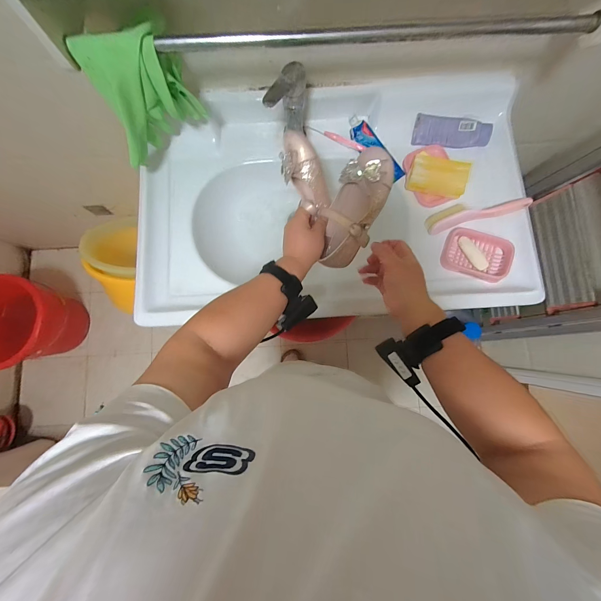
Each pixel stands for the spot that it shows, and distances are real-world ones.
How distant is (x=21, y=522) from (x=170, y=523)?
0.069 meters

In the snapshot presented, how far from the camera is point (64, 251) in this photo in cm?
143.2

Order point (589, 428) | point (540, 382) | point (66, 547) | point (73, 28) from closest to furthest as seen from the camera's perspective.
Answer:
point (66, 547)
point (73, 28)
point (540, 382)
point (589, 428)

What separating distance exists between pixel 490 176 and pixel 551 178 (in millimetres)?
324

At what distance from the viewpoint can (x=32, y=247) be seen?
4.447ft

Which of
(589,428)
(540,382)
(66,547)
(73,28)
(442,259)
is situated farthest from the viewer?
(589,428)

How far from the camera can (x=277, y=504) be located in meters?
0.164

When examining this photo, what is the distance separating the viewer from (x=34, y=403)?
1.230 metres

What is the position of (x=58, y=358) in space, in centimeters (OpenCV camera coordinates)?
(-108.1, 26.1, 125.0)

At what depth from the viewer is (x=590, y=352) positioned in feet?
2.655

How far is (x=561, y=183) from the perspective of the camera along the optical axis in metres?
0.759

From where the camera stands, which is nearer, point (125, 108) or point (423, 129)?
point (125, 108)

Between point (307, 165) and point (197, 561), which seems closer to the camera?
point (197, 561)

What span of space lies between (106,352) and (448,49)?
1706 millimetres

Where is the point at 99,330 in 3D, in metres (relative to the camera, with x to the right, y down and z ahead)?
(-0.993, 0.147, 1.381)

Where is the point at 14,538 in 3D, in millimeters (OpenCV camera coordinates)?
(-134, 111, 131)

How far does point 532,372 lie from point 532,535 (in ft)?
3.682

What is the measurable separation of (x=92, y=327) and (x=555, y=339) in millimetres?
1893

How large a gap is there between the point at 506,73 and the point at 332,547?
0.809 meters

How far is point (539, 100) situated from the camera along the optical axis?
777 millimetres

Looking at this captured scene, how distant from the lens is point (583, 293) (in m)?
0.736

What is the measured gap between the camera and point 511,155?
58.9 centimetres

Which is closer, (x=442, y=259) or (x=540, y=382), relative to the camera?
(x=442, y=259)
